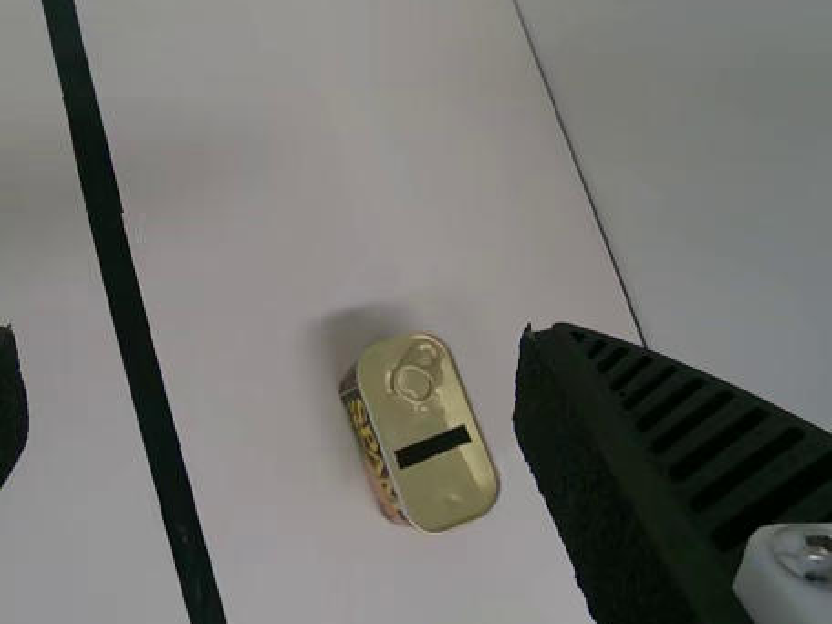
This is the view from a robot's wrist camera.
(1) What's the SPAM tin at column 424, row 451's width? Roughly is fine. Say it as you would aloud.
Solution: Six centimetres.
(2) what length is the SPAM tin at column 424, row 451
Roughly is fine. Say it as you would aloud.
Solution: Ten centimetres.
